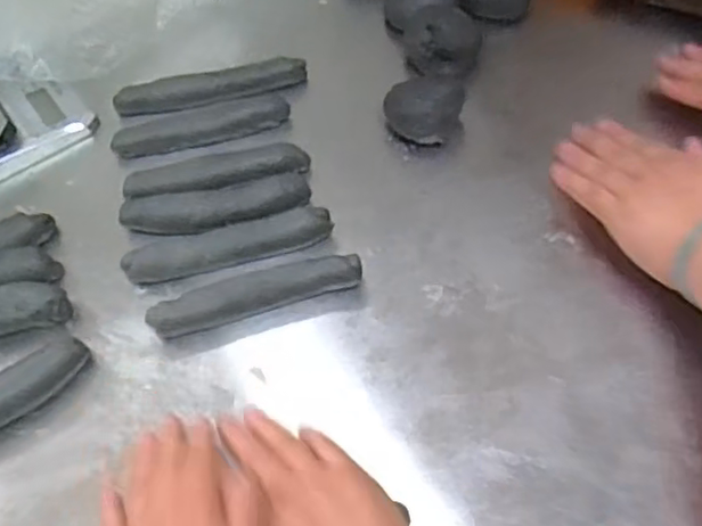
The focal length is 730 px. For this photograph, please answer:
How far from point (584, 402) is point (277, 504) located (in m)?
0.205

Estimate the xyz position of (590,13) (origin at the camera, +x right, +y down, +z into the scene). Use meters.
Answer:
(0.229, -0.239, 0.698)

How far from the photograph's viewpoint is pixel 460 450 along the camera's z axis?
0.455m

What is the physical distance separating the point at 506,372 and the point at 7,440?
32.8 centimetres

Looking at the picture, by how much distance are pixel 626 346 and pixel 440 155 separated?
215mm

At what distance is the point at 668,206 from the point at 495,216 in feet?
0.430

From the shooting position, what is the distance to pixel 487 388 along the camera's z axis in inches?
18.69

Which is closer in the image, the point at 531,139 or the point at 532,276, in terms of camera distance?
the point at 532,276

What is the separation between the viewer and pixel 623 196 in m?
0.502

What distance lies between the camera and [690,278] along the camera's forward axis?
1.485ft

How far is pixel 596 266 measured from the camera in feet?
1.701

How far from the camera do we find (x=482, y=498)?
0.435 m

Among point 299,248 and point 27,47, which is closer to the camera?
point 299,248

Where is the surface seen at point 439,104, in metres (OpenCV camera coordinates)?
(0.070, -0.126, 0.577)

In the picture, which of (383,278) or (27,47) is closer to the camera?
(383,278)

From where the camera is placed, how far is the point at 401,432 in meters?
0.464

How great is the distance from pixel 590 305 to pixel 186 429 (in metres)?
0.283

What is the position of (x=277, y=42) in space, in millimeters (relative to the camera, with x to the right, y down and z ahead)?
(-74, -222, 730)

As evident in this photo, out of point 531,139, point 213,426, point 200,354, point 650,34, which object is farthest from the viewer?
point 650,34

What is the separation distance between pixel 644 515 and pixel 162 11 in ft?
1.698

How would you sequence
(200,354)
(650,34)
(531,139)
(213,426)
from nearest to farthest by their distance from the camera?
(213,426)
(200,354)
(531,139)
(650,34)

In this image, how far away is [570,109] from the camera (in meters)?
0.623

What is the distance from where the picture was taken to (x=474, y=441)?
0.458 m
